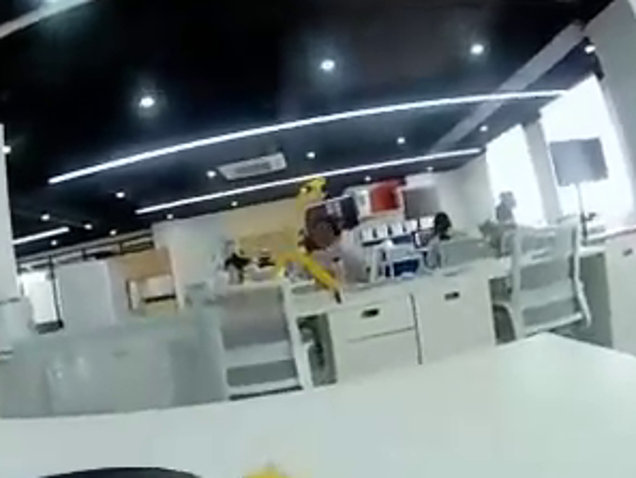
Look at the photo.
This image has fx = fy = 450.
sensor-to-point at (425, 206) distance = 17.5 feet
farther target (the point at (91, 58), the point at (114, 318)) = the point at (91, 58)
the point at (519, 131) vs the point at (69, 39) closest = the point at (69, 39)
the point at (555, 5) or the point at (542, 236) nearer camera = the point at (542, 236)
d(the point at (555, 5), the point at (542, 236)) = 9.3 feet
